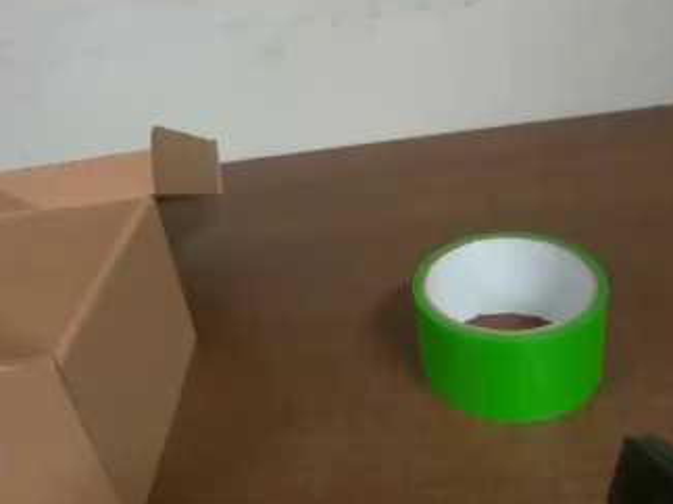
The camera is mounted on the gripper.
The lateral shift required before the jaws line up with the green-rimmed tape roll is 99 mm right.
The along-axis distance from the fingertips to the green-rimmed tape roll works out to 171 mm.
